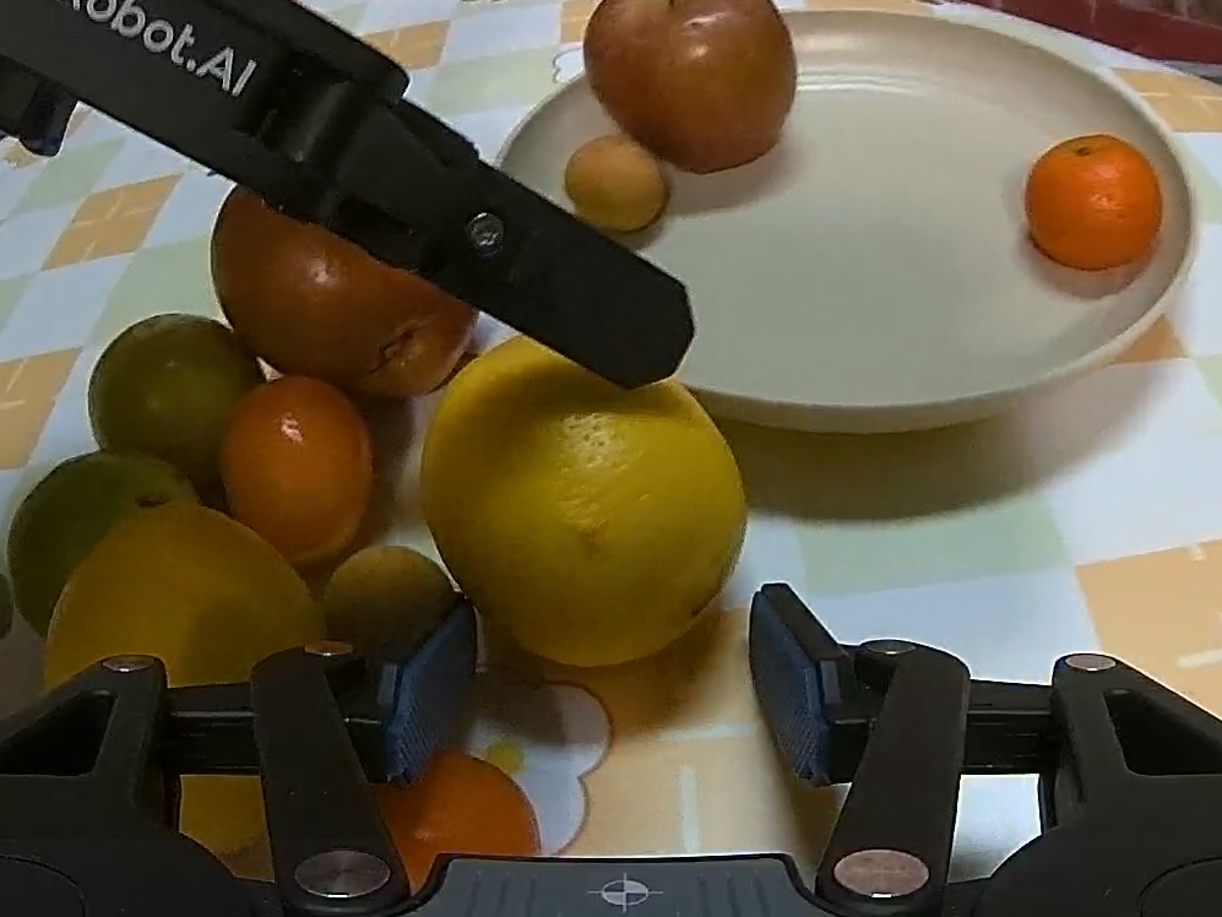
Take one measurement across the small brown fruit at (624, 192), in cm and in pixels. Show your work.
Physical size: about 3.1 cm
Endpoints: (574, 152), (660, 221)
Size in pixels = sqrt((660 - 574)^2 + (221 - 152)^2) = 110 px
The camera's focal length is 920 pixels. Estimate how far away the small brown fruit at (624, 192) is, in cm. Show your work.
Depth = focal length * physical size / size in pixels = 920 * 3.1 / 110 = 25.9 cm
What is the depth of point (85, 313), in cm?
29.5
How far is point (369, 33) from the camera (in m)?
0.429
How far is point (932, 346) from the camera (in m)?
0.212
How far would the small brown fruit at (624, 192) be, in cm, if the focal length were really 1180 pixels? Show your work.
Depth = focal length * physical size / size in pixels = 1180 * 3.1 / 110 = 33.3 cm
